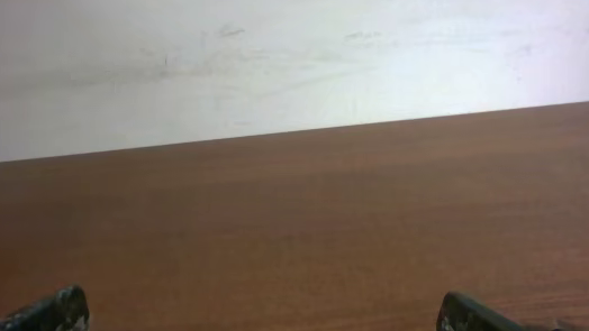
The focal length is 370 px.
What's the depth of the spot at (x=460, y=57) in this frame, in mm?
It's 593 mm away.

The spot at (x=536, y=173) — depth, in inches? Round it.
Somewhere near 18 in.

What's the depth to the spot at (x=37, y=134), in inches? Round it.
It's about 24 in away.

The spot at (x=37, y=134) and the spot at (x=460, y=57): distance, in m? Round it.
I get 0.71 m.

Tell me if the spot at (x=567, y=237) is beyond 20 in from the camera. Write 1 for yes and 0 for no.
0

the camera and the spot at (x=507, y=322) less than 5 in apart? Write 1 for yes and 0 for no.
1

